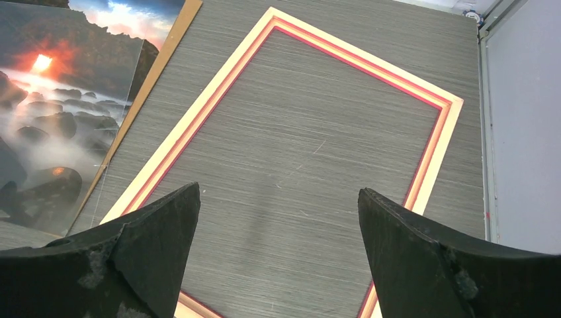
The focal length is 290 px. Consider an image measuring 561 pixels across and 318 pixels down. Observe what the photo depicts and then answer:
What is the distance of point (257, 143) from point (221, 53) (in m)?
0.16

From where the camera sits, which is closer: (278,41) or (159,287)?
(159,287)

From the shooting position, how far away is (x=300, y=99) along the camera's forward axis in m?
0.42

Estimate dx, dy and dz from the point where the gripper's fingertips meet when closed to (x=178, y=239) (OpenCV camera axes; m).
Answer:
(-0.041, 0.017, -0.028)

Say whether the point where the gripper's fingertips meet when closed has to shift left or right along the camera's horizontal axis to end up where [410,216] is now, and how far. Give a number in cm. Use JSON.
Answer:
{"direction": "right", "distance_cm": 4.9}

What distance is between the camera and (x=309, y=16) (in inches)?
18.94

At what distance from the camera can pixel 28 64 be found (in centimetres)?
41.1

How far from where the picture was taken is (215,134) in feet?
1.30

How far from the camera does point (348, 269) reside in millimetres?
348

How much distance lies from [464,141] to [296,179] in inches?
10.20

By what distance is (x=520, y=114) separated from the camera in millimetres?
402

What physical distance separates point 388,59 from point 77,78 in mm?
471

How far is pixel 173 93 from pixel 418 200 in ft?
1.22

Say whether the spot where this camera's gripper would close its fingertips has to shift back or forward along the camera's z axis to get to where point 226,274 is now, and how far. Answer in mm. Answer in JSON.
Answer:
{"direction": "forward", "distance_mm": 187}

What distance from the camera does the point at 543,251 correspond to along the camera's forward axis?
1.092 ft

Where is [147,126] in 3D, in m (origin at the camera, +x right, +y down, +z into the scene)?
(-0.186, -0.046, 0.393)

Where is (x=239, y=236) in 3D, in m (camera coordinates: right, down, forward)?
(-0.052, 0.094, 0.353)

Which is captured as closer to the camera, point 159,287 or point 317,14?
point 159,287

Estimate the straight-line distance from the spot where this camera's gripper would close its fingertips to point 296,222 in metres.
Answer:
0.22

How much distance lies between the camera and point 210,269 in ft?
1.11

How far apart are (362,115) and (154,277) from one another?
377 mm

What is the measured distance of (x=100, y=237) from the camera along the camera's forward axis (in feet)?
0.26

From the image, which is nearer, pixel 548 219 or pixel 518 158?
pixel 548 219

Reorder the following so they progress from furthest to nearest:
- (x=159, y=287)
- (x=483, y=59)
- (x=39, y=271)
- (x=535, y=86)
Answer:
(x=483, y=59)
(x=535, y=86)
(x=159, y=287)
(x=39, y=271)

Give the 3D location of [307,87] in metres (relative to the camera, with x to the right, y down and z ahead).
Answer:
(0.038, -0.110, 0.433)

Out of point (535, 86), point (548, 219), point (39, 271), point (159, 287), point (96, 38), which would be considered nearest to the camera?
point (39, 271)

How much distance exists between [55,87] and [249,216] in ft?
1.09
